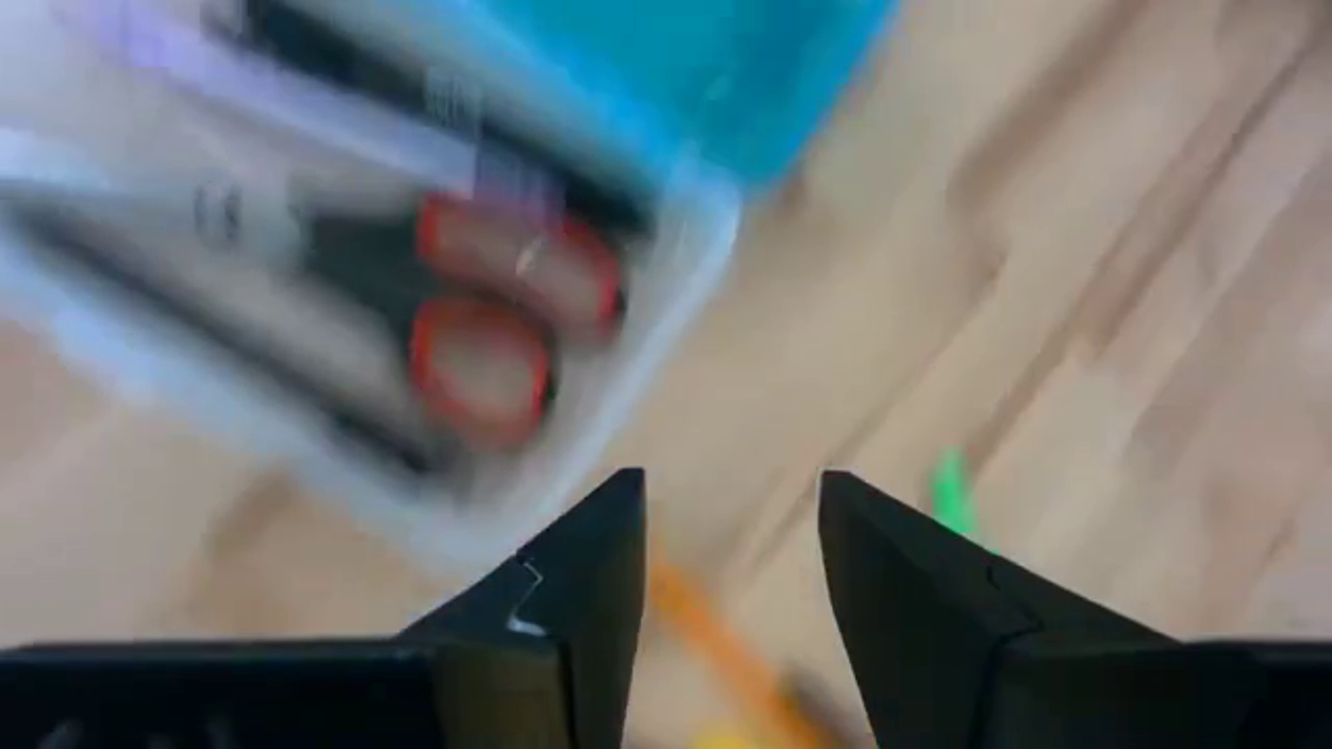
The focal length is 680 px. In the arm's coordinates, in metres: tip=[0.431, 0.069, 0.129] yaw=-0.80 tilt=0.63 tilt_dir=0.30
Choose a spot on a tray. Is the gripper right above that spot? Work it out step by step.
Tray: pixel (558, 462)
Where the gripper would land: (588, 510)
Offset right in the image ≈ -0.012 m
Offset up in the image ≈ 0.015 m
Image right, in the arm's axes = (cos(yaw), sin(yaw)) = (cos(-0.80), sin(-0.80)) = (0.697, -0.717)
Image up, in the arm's axes = (-sin(yaw), cos(yaw)) = (0.717, 0.697)
Move = offset right × image right + offset up × image up = -0.012 × (0.697, -0.717) + 0.015 × (0.717, 0.697) = (0.002, 0.019) m
Goal = tip + move = (0.431, 0.069) + (0.002, 0.019) = (0.433, 0.088) m
Distance to move = √(0.002² + 0.019²) = 0.019 m
Lined up (within 0.02 m)? 0.019 < 0.02, so yes
